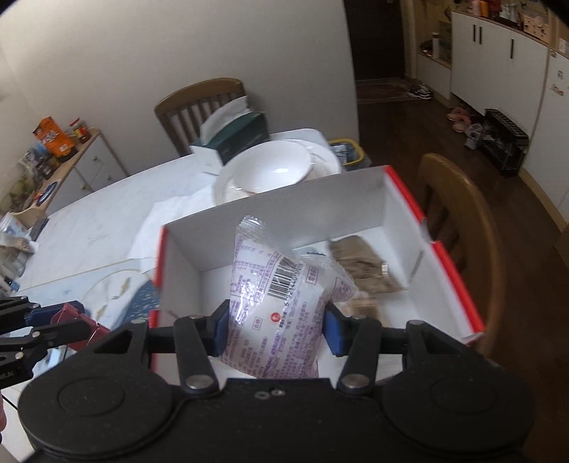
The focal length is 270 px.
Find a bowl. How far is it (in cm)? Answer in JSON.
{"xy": [275, 164], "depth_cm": 38.5}
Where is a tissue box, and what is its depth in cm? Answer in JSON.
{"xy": [248, 130], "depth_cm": 49.6}
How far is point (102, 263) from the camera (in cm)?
45.3
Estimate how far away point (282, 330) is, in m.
0.115
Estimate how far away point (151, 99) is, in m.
1.008
